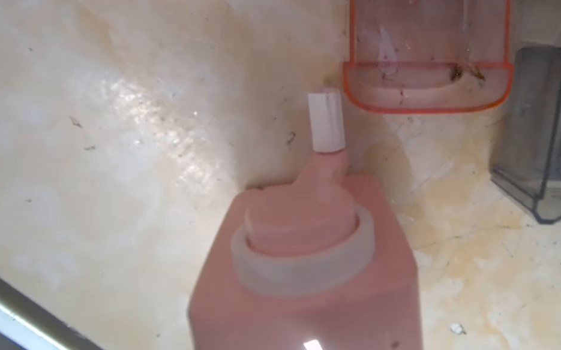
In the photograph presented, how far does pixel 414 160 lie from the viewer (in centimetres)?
16.0

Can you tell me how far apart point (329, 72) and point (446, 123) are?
0.05m

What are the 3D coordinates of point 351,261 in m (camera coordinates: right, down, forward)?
(0.017, 0.019, 0.095)

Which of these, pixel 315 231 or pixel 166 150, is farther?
pixel 166 150

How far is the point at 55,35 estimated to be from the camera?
154 millimetres

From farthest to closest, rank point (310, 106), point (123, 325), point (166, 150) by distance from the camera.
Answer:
point (123, 325) > point (166, 150) > point (310, 106)

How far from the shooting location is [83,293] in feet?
0.60

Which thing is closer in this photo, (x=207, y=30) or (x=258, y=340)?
(x=258, y=340)

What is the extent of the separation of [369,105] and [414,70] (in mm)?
23

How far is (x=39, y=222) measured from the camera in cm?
17.5

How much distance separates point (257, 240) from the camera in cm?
10.1

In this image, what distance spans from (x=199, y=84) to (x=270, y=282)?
8.4cm

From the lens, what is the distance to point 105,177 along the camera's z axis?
0.17m

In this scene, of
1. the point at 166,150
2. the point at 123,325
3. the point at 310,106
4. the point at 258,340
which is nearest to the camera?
the point at 258,340

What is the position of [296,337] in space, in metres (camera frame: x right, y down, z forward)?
(0.005, 0.033, 0.093)

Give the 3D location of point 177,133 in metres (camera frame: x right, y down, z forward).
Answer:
(-0.035, -0.015, 0.162)

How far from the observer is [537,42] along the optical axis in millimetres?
141

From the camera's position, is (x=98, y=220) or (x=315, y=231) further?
(x=98, y=220)

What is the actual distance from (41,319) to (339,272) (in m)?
0.14

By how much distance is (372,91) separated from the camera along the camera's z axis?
0.15 metres

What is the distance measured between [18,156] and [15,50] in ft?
0.11

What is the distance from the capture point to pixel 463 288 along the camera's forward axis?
178mm

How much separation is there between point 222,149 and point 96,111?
0.138ft
